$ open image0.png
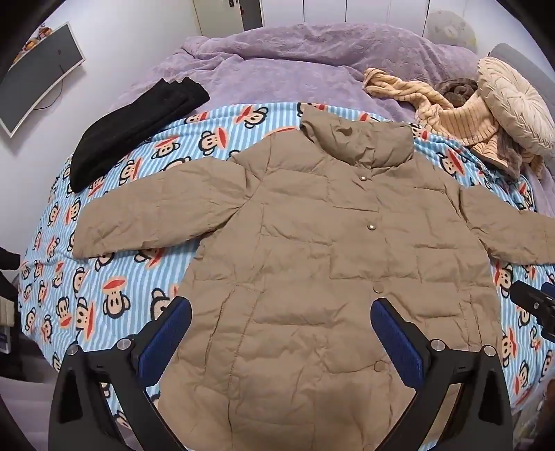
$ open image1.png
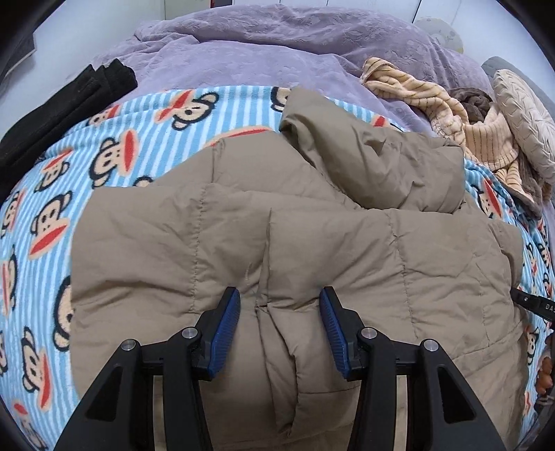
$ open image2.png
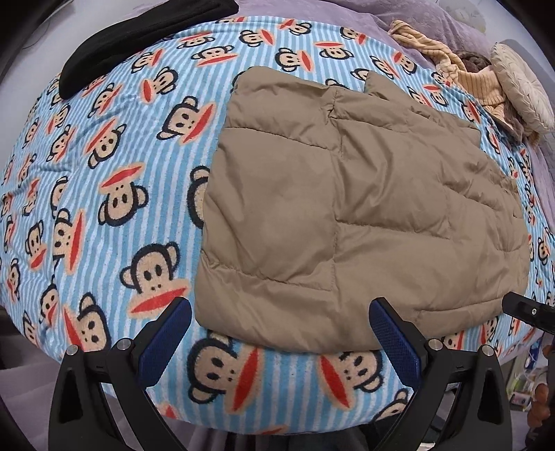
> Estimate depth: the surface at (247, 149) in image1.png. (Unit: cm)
About 15.3 centimetres.
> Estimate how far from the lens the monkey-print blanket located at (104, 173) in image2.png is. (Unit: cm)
About 19.9 centimetres.
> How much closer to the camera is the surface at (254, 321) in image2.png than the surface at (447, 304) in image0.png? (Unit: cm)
7.9 centimetres.
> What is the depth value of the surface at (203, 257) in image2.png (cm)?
About 16.1 centimetres.
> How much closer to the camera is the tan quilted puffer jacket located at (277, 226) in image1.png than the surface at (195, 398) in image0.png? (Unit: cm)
8.3 centimetres.
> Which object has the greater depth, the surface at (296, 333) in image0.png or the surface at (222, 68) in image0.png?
The surface at (222, 68) in image0.png.
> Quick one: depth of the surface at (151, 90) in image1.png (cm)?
About 25.5 centimetres.
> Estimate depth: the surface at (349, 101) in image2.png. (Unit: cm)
About 19.1 centimetres.
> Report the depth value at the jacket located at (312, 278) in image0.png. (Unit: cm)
About 26.9 centimetres.
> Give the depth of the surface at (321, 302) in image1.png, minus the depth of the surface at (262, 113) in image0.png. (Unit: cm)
-34.4 centimetres.
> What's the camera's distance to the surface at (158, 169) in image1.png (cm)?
About 18.0 centimetres.
